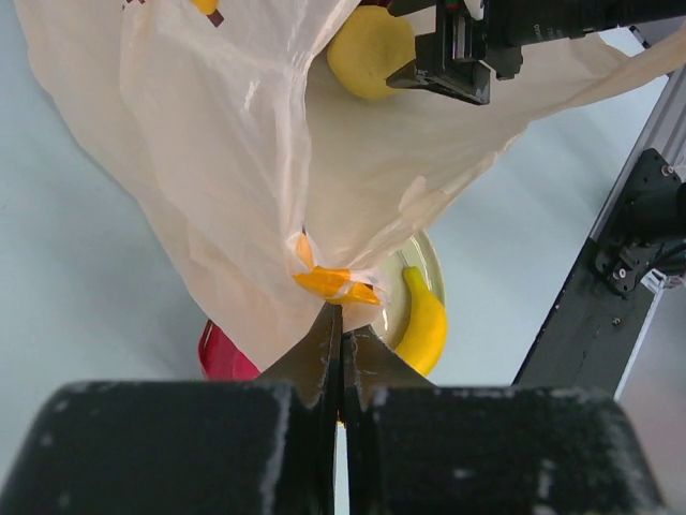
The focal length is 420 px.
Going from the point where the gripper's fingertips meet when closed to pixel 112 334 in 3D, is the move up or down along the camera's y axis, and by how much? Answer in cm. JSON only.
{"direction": "down", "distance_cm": 3.6}

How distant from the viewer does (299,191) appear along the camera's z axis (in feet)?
0.467

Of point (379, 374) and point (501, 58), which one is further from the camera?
point (501, 58)

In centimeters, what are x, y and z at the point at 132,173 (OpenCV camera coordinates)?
(-16.4, -6.7, 31.9)

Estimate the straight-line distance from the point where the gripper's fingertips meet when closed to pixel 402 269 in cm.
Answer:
24.3

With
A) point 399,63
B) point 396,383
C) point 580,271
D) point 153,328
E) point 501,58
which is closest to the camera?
point 396,383

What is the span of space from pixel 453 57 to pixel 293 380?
202mm

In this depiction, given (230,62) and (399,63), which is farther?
(399,63)

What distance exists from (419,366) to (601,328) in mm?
261

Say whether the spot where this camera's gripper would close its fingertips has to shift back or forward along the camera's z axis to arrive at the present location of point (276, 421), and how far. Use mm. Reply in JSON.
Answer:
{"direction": "back", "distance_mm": 115}

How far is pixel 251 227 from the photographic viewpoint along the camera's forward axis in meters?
0.167

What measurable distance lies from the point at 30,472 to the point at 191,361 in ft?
1.024

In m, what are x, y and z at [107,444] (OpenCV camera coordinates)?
(-0.018, 0.014, 0.032)

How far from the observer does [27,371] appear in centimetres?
28.4

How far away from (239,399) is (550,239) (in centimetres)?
49.1

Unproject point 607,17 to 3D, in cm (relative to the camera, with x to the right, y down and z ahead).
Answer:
(12.9, -12.0, 20.5)

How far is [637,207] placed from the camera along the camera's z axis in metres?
0.486

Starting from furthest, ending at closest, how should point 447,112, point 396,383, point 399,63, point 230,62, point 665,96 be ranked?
1. point 665,96
2. point 447,112
3. point 399,63
4. point 230,62
5. point 396,383

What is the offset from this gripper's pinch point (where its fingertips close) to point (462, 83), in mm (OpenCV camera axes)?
(70, -122, 94)

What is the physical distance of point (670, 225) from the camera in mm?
456

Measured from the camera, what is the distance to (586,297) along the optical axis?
46.9 centimetres

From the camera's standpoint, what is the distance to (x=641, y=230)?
48.3 centimetres

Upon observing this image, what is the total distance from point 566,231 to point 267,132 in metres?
0.429

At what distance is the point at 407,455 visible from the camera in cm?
3.1

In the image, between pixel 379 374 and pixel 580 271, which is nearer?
pixel 379 374

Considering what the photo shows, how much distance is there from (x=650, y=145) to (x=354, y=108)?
0.415m

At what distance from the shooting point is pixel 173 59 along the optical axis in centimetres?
17.3
